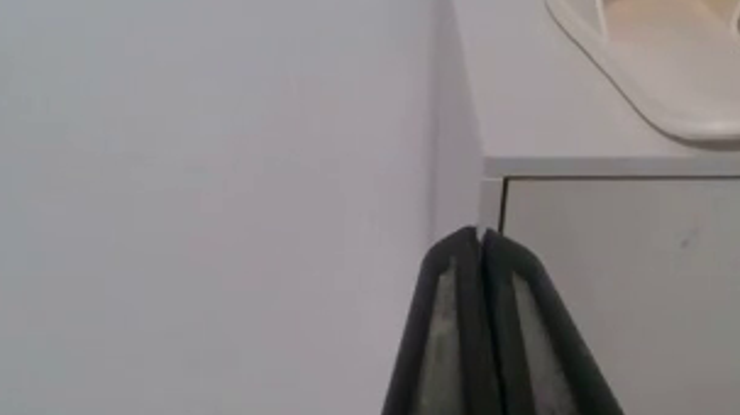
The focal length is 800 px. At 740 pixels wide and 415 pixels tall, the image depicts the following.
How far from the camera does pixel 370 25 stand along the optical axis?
50.3cm

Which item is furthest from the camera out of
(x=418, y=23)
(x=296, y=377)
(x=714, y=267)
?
(x=296, y=377)

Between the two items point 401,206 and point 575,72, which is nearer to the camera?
point 575,72

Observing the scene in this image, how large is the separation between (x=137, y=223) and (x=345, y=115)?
6.71 inches

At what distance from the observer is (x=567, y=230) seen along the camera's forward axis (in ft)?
0.945

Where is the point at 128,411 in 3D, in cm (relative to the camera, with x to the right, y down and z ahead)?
(-20.9, 17.6, 68.0)

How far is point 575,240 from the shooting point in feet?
0.952

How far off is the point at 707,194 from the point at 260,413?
491 millimetres

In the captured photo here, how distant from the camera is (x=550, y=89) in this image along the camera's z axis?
31.4cm

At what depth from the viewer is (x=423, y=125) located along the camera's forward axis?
0.532 meters

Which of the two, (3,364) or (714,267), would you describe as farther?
(3,364)

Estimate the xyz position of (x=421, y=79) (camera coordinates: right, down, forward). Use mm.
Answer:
(32, -80, 517)

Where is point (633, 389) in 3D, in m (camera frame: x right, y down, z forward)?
(0.115, 0.080, 0.337)

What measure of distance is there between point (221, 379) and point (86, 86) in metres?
0.264

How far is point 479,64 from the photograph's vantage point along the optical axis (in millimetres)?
331

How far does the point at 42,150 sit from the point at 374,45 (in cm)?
23.1

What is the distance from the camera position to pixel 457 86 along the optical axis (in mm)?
357

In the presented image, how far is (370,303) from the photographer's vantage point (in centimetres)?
61.3

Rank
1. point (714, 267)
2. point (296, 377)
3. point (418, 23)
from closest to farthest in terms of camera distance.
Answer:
point (714, 267) → point (418, 23) → point (296, 377)

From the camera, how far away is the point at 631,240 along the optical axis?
29.1 centimetres

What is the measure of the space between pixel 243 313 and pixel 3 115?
0.214 meters

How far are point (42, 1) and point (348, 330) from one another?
31.0 cm

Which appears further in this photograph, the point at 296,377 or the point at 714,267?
the point at 296,377
